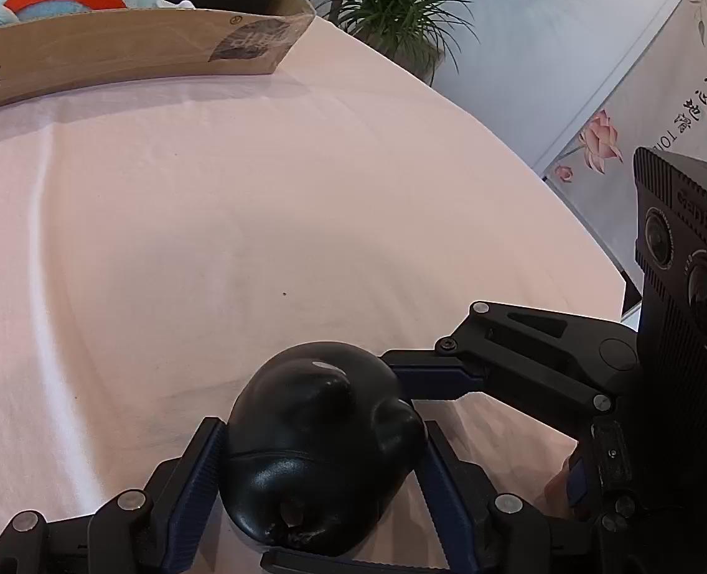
200 mm — is pixel (x=465, y=145) closer than that to the camera?
(1) No
(2) Yes
(1) No
From the camera's viewpoint, is pixel (x=234, y=545) closer in than pixel (x=501, y=397)?
(1) No
(2) Yes
(2) Yes
Guess how far pixel (x=490, y=407) is from the lens.
(1) 191 mm
(2) 368 mm
(1) 191 mm
Tell me the distance between the camera and pixel (x=62, y=274).
(1) 123 mm
(2) 262 mm
(1) 123 mm
Looking at this photo, is pixel (x=485, y=95) or pixel (x=320, y=357) farther from where the picture was taken?
(1) pixel (x=320, y=357)
(2) pixel (x=485, y=95)
(2) pixel (x=485, y=95)
Give an estimate of the distance between pixel (x=490, y=407) and pixel (x=62, y=274).
(1) 320 mm
(2) 96 mm
(3) 214 mm
(4) 144 mm
(3) 214 mm
